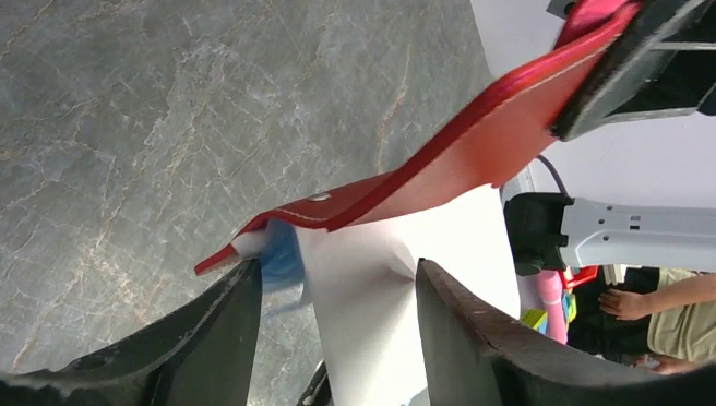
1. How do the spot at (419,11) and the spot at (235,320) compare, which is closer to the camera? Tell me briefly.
The spot at (235,320) is nearer.
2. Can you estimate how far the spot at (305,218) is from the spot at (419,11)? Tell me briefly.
I'd say 495 mm.
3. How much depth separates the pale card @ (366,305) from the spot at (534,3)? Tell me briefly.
About 522 mm further away.
